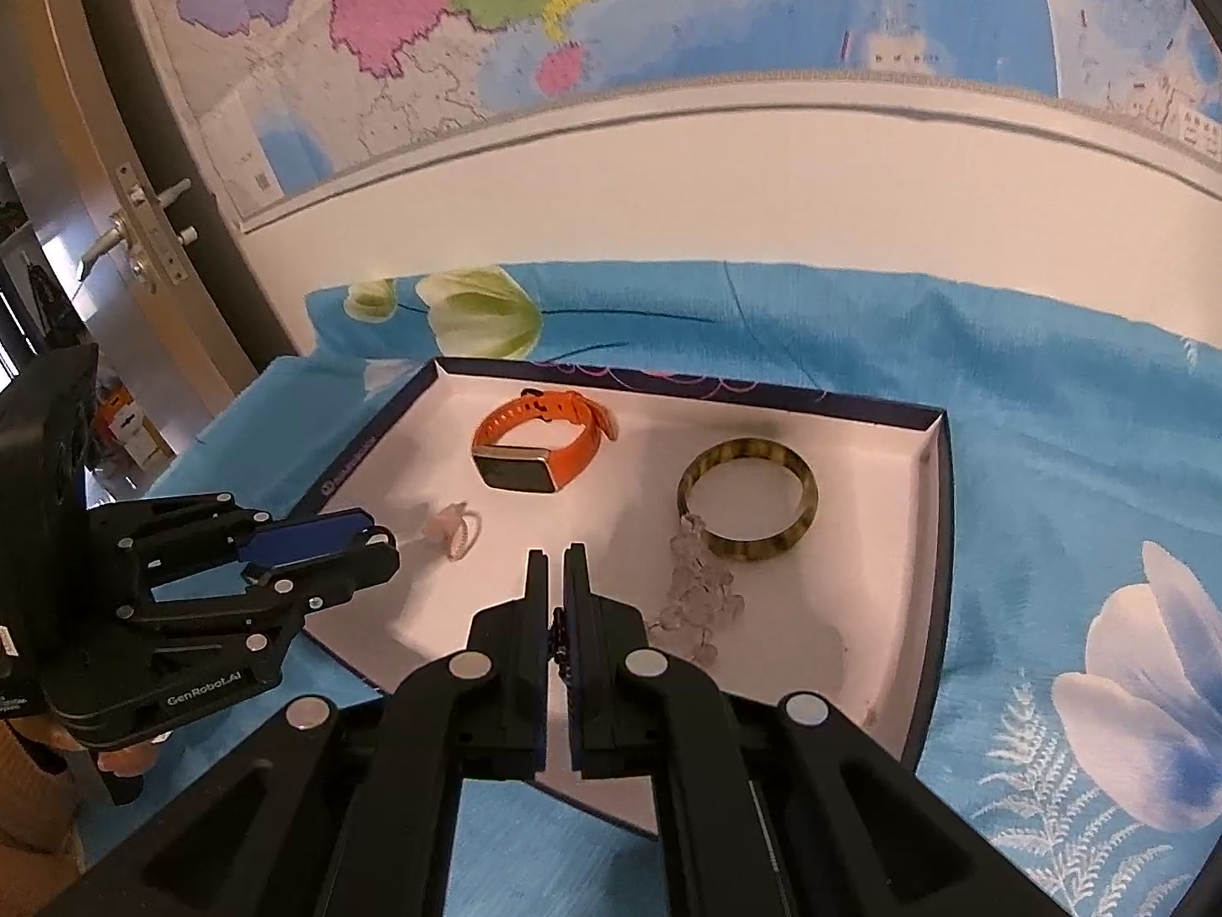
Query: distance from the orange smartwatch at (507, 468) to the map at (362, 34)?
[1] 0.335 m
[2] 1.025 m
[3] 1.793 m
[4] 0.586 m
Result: 1
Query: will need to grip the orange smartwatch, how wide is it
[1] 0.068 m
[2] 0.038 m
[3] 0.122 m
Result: 1
